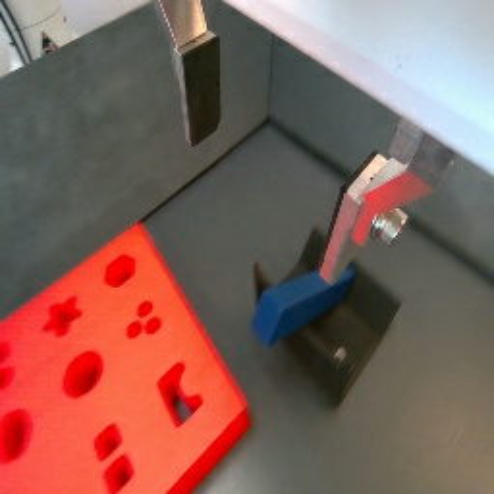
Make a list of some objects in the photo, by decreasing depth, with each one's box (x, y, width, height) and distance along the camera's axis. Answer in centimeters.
black plastic holder: [255, 230, 146, 175]; 33.4 cm
red shape sorter board: [0, 226, 249, 268]; 29.2 cm
blue block: [253, 266, 102, 79]; 23.8 cm

